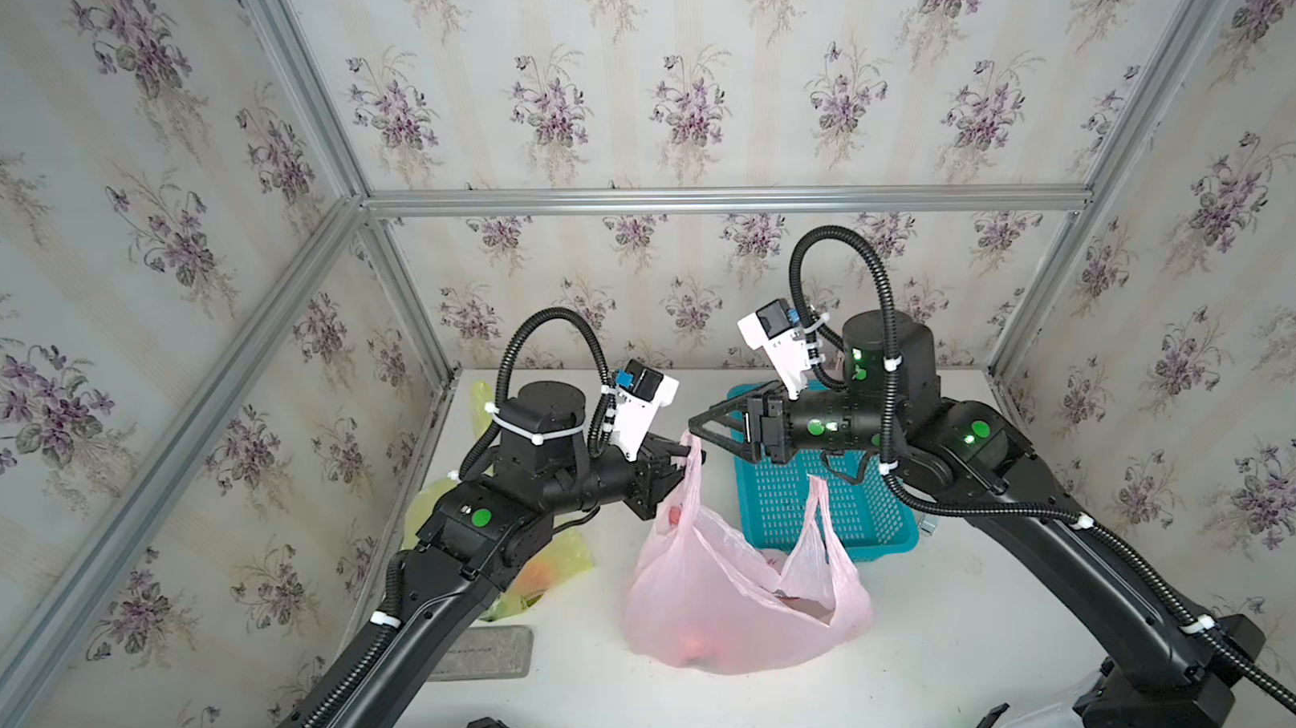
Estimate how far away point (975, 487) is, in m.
0.443
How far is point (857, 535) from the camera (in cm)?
98.1
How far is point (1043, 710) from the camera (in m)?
0.567
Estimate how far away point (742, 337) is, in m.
0.548
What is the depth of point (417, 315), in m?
1.110
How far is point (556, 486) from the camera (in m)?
0.525
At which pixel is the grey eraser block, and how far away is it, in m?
(475, 653), 0.820 m
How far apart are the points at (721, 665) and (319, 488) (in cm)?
65.2
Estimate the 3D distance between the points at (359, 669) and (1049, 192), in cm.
112.1
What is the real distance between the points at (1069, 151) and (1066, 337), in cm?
32.0
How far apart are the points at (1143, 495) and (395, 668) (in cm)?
101.2
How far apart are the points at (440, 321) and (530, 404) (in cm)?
78.8
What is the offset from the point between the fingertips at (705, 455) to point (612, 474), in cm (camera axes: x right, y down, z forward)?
-8.8, 1.3, -9.1
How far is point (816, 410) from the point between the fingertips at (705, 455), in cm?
15.9
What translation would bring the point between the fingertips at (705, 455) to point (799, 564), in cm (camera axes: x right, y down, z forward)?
10.8, 12.7, 2.9
